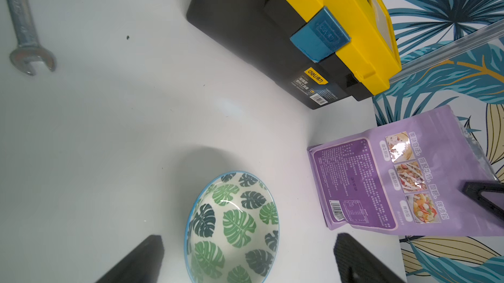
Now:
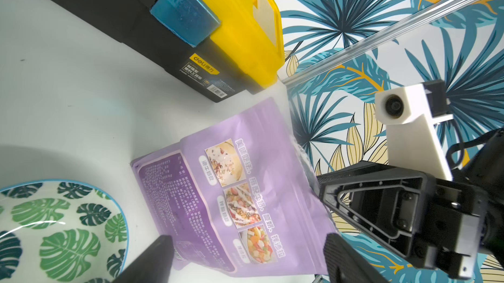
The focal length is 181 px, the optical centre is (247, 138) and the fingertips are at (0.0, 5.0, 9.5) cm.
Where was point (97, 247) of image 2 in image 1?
[253, 225]
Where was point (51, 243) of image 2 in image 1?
[227, 217]
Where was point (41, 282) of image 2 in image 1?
[224, 244]
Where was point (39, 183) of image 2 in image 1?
[234, 173]
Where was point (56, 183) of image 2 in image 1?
[241, 174]
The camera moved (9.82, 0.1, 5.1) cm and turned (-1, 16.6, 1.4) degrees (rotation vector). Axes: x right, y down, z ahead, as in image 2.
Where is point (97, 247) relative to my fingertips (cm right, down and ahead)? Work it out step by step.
Same point in image 1: (253, 225)
Lens distortion: small
With the camera's turn undone = (253, 225) rotated by (1, -16.6, -1.4) degrees = (202, 224)
Shift in x = 202 - 97 = 105 px
Pixels from centre = 202 - 247 = -45 px
Depth = (focal length * move right - pixels from centre * move ahead) / shift = (181 * 9.82 - (-45) * 5.1) / 105 = (1777.42 - (-229.5)) / 105 = 2006.92 / 105 = 19.1 cm
Right of the camera ~ -16.0 cm
Down from the camera ~ 10.8 cm
From the fingertips = (right, down, depth) - fingertips = (-16.0, 10.8, 19.1) - (0.0, 5.0, 9.5) = (-16.0, 5.8, 9.6) cm
Between the fingers? no
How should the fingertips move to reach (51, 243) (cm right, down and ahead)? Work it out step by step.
Same point in image 1: (227, 217)
Lens distortion: small
With the camera's turn undone = (227, 217) rotated by (1, -16.6, -1.4) degrees = (173, 220)
Shift in x = 173 - 51 = 122 px
Pixels from centre = 173 - 247 = -74 px
Depth = (focal length * move right - pixels from centre * move ahead) / shift = (181 * 9.82 - (-74) * 5.1) / 122 = (1777.42 - (-377.4)) / 122 = 2154.82 / 122 = 17.7 cm
Right of the camera ~ -19.3 cm
Down from the camera ~ 9.6 cm
From the fingertips = (right, down, depth) - fingertips = (-19.3, 9.6, 17.7) - (0.0, 5.0, 9.5) = (-19.3, 4.6, 8.2) cm
Between the fingers? no
